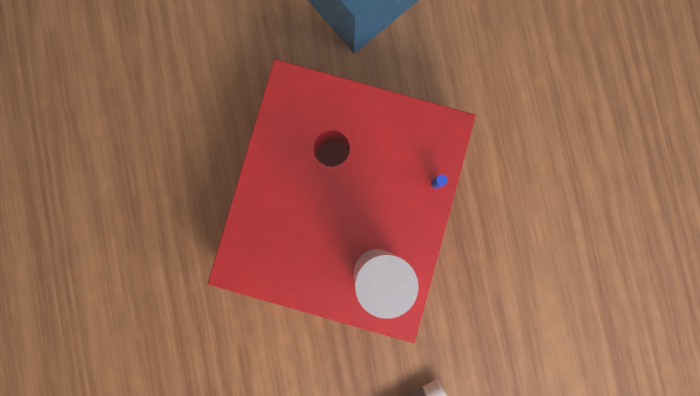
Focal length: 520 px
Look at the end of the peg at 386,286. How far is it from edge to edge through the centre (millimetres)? Approx. 26 mm
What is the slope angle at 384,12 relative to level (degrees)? Approx. 90 deg
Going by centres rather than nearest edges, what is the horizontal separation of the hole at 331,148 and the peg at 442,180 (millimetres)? Approx. 60 mm
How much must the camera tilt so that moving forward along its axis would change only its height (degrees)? Approx. 4 deg
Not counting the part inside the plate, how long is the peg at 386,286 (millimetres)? Approx. 70 mm
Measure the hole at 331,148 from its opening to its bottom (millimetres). Approx. 36 mm
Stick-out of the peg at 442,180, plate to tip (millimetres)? Approx. 18 mm
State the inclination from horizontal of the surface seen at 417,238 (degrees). Approx. 0 deg
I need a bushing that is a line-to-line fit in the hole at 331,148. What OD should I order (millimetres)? Approx. 20 mm
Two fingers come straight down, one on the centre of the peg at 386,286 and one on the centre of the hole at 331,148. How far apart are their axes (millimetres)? Approx. 73 mm
